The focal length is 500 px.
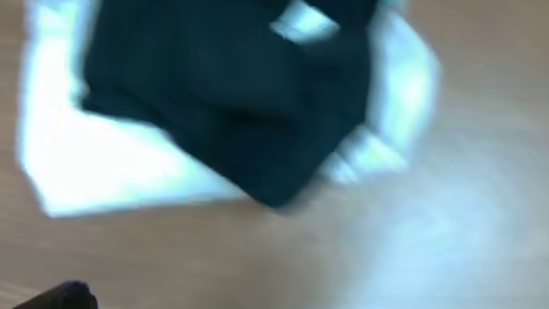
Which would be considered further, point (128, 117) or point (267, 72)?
point (128, 117)

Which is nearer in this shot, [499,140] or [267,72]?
[267,72]

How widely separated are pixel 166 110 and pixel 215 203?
0.435 feet

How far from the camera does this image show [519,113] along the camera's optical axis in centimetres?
44.1

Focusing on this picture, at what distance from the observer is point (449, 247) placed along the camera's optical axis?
426 millimetres

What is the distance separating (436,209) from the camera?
1.420ft

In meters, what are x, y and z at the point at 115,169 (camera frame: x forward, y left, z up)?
(0.386, 0.117, -0.011)

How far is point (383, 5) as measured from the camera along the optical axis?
37.6 cm

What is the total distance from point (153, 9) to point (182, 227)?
0.200m

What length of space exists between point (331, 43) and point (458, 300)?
248 millimetres

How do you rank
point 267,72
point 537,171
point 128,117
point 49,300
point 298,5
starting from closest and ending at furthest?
1. point 49,300
2. point 267,72
3. point 298,5
4. point 128,117
5. point 537,171

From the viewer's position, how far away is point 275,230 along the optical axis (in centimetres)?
44.3

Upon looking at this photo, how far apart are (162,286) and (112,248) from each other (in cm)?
5.6

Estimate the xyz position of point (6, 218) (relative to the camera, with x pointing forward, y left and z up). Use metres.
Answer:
(0.468, 0.233, -0.056)

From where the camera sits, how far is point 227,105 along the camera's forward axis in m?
0.335

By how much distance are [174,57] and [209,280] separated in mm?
208

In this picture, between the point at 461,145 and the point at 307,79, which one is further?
the point at 461,145

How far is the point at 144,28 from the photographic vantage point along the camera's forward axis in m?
0.329

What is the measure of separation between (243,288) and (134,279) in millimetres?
94

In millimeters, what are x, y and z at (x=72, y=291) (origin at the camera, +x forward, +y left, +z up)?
(94, 35, -24)

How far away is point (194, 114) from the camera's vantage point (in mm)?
345

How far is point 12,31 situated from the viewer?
1.647ft

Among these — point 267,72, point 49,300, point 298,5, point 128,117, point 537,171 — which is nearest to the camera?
point 49,300
